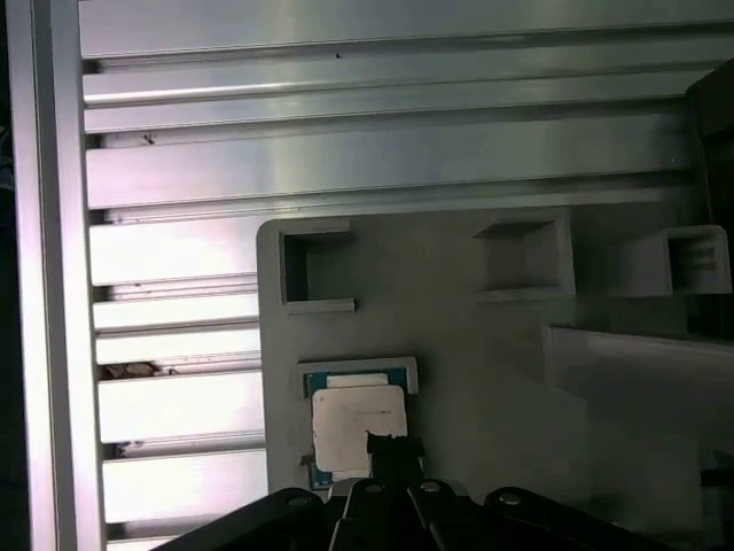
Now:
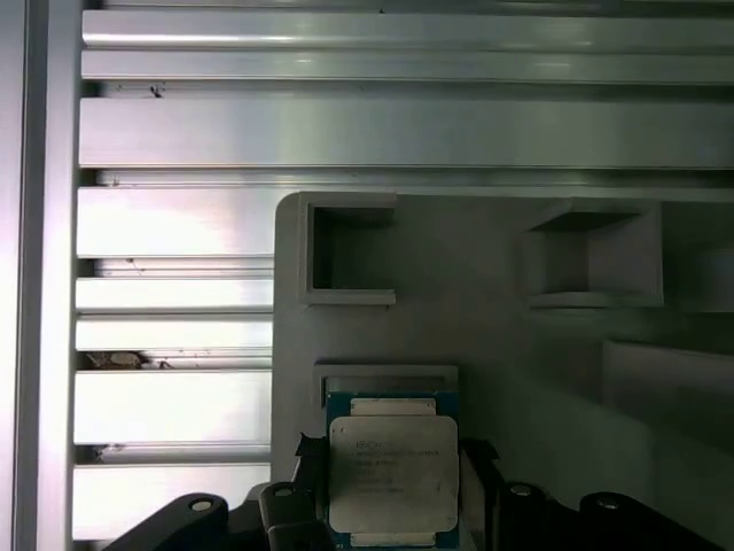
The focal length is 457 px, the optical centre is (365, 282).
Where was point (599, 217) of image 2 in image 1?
[523, 225]
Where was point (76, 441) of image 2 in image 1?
[103, 441]
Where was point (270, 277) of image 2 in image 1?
[255, 291]
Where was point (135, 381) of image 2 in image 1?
[149, 387]
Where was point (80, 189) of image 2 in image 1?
[91, 228]
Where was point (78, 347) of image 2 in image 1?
[99, 361]
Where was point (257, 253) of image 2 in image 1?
[244, 271]
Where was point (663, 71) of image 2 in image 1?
[583, 91]
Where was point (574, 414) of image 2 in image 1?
[521, 391]
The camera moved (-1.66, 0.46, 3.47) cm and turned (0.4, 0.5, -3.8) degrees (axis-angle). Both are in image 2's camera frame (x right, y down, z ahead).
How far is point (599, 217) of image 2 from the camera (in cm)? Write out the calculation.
In image 1: (523, 225)
Lens distortion: small
With the camera's turn undone = (523, 225) rotated by (-0.4, -0.5, 3.8) degrees = (522, 239)
Parallax in x = 522 - 599 = -77 px
Pixels from centre = 522 - 365 = 157 px
Depth = (focal length × move right - pixels from centre × move ahead) / parallax = (457 × (-1.66) - 157 × 3.47) / (-77) = (-758.62 - 544.79) / (-77) = -1303.41 / (-77) = 16.9 cm
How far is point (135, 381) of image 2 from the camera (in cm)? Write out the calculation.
In image 1: (149, 387)
Lens distortion: small
With the camera's turn undone = (149, 387) rotated by (-0.4, -0.5, 3.8) degrees = (137, 376)
Parallax in y = 376 - 381 = -5 px, too small to triangulate
Depth by eye ≈ 19.3 cm
